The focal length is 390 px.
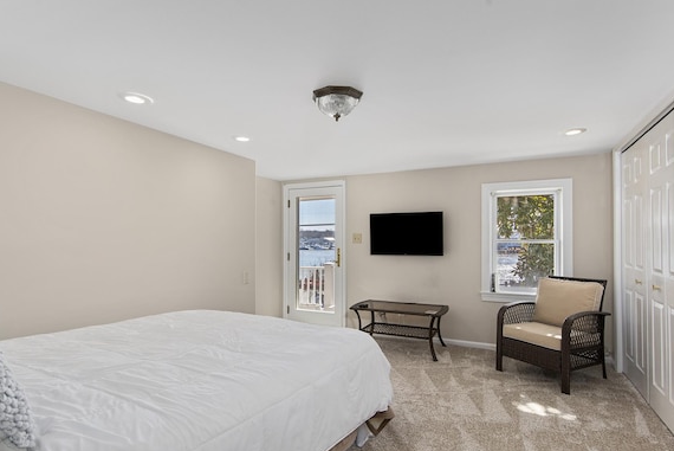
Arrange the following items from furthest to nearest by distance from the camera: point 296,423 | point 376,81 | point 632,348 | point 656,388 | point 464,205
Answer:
1. point 464,205
2. point 632,348
3. point 656,388
4. point 376,81
5. point 296,423

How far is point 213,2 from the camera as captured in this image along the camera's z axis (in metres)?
1.55

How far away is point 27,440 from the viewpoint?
0.95 m

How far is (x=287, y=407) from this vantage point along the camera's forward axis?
4.78 feet

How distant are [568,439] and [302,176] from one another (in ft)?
13.7

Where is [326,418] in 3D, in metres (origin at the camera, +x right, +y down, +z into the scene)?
(-0.04, 0.84, 1.67)

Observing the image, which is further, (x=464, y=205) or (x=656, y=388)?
(x=464, y=205)

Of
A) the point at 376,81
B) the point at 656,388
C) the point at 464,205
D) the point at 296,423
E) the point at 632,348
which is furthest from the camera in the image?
the point at 464,205

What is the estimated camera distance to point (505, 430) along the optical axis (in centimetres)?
250

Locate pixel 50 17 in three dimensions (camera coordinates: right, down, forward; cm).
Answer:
(-120, -87, 165)

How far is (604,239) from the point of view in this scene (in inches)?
158

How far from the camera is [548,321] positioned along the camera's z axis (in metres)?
3.74

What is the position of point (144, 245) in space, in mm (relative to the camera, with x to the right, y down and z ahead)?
(-1516, 161, 3066)

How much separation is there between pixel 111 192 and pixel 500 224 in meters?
3.96

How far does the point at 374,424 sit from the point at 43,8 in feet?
8.34

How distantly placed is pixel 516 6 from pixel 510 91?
93 centimetres

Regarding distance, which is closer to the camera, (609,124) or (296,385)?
(296,385)

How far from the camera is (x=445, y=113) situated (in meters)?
2.80

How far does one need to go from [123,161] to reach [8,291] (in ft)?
3.73

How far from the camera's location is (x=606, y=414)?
2725 millimetres

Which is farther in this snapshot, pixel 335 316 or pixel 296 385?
pixel 335 316

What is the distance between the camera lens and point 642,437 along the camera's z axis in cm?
241

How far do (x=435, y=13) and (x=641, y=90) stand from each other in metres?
1.65
